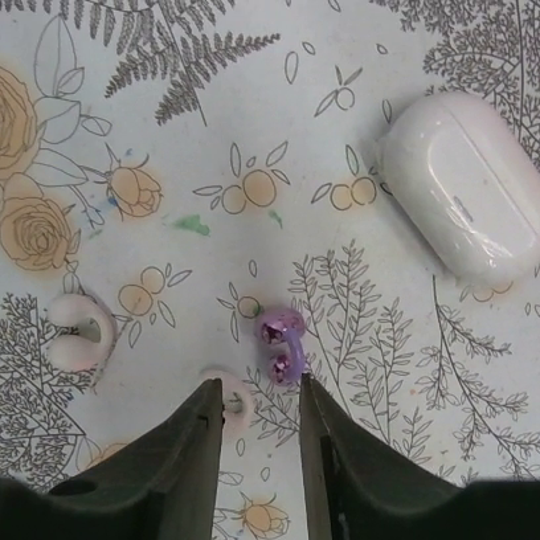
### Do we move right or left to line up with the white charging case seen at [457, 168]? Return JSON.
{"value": "right"}

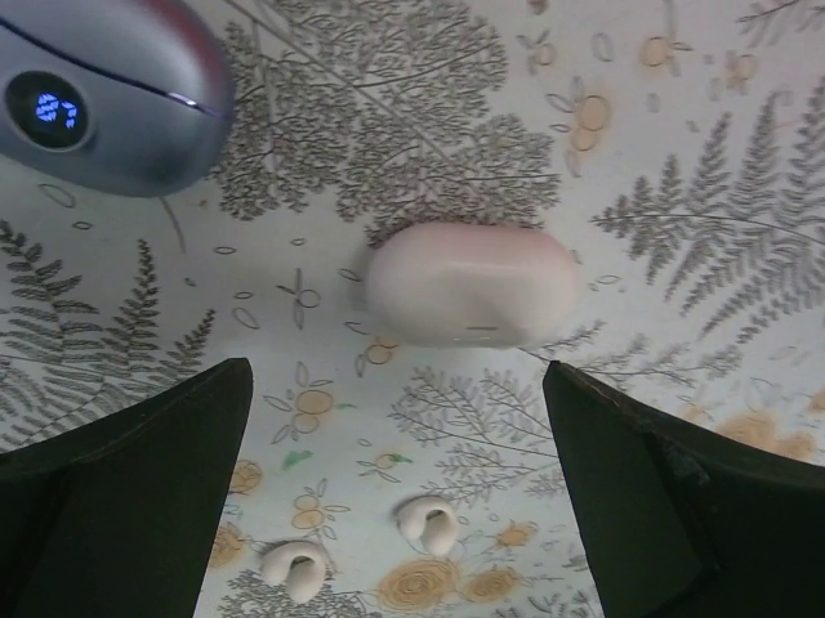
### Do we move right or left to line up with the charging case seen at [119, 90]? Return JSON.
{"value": "left"}

